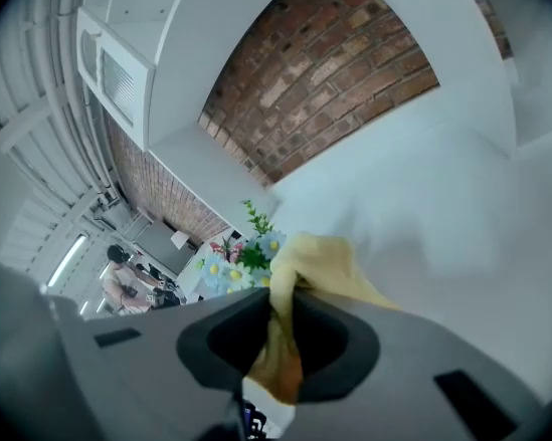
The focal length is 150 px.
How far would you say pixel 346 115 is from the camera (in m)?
0.39

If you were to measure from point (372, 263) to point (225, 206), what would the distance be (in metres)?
0.48

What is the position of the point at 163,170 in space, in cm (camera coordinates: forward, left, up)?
(104.8, 93.0, 40.3)

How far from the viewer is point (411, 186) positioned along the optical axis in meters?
0.22

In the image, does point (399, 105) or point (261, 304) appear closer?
point (261, 304)

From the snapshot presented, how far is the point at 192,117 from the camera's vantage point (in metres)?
0.47

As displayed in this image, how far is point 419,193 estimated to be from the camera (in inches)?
7.70

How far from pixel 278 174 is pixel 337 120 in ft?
1.13

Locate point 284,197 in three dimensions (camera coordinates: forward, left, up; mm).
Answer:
(656, -35, 101)

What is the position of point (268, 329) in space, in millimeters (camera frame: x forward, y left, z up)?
(100, 5, -82)

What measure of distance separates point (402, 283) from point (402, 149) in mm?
328

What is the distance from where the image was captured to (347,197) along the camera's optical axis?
1.129ft

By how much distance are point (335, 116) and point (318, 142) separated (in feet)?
0.36

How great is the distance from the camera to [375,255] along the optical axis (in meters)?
0.20

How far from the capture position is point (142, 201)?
2.01 m

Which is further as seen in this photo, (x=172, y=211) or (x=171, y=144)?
(x=172, y=211)

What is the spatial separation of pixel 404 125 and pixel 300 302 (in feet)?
1.56

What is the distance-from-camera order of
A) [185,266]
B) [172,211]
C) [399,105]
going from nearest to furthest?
[399,105], [172,211], [185,266]

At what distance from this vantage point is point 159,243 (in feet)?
6.16

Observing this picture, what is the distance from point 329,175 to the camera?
19.29 inches

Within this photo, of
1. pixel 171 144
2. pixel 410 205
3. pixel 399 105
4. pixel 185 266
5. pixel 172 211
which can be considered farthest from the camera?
pixel 185 266

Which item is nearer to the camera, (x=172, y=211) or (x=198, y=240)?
(x=172, y=211)

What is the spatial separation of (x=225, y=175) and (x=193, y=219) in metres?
1.18
